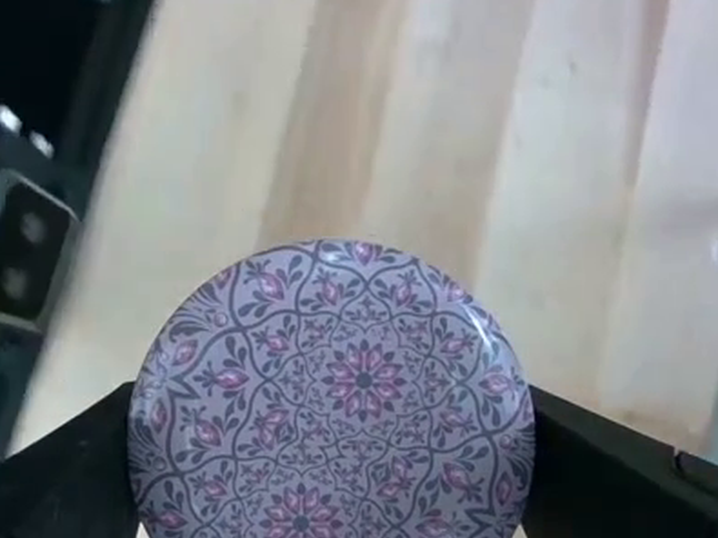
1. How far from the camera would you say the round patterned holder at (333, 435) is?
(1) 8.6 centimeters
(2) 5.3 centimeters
1
